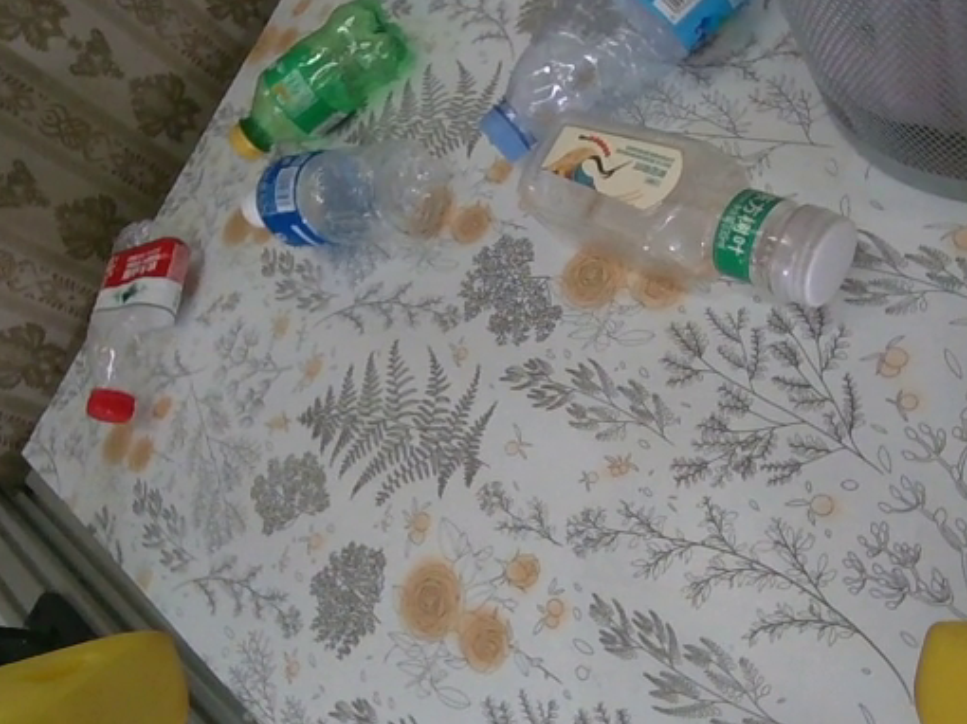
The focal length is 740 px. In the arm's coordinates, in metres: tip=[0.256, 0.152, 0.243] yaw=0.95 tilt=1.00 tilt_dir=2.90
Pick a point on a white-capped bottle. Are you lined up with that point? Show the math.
White-capped bottle: at (691, 211)
Where the gripper would land if it went straight down: (856, 709)
Offset right in the image ~ -0.022 m
Offset up in the image ~ 0.199 m
Image right, in the arm's axes = (cos(yaw), sin(yaw)) = (cos(0.95), sin(0.95)) = (0.582, 0.813)
Image up, in the arm's axes = (-sin(yaw), cos(yaw)) = (-0.813, 0.582)
Move = offset right * image right + offset up * image up = -0.022 * (0.582, 0.813) + 0.199 * (-0.813, 0.582) = (-0.175, 0.098) m
Target = tip + move = (0.256, 0.152) + (-0.175, 0.098) = (0.081, 0.250) m
Distance to move = sqrt((-0.175)**2 + 0.098**2) = 0.201 m
Lined up (within 0.02 m)? 0.201 >= 0.02, so no
